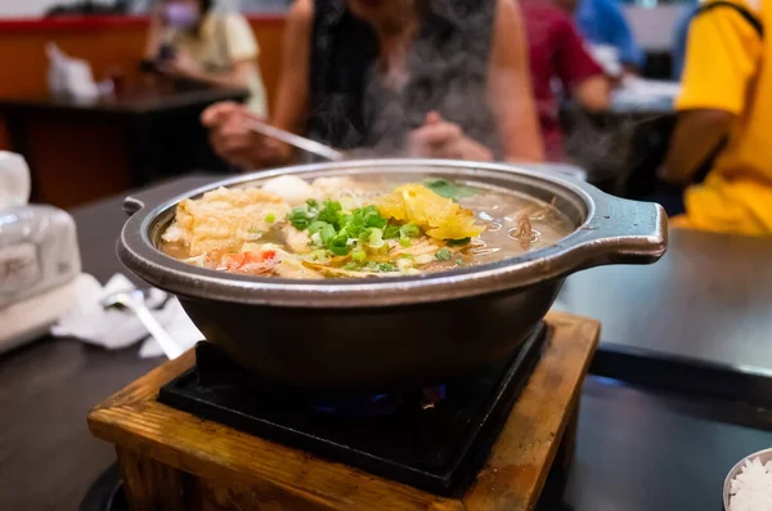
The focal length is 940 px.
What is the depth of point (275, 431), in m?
0.467
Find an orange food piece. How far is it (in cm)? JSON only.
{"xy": [251, 261], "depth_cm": 48.6}
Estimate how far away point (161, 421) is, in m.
0.482
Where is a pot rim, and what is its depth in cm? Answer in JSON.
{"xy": [519, 272], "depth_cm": 40.5}
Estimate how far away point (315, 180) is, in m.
0.613
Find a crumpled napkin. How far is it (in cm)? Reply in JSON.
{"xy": [122, 321], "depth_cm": 65.2}
